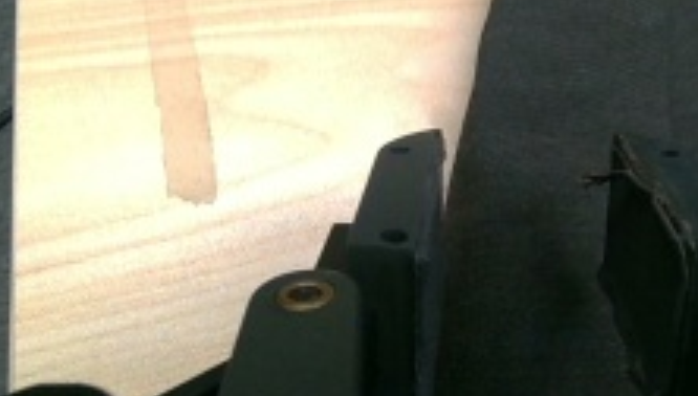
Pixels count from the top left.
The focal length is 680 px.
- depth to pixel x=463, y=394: 4 inches
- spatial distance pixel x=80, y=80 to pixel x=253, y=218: 2 inches
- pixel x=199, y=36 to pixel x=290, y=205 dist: 2 inches
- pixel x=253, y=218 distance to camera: 5 inches
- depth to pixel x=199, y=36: 6 inches
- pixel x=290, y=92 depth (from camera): 6 inches
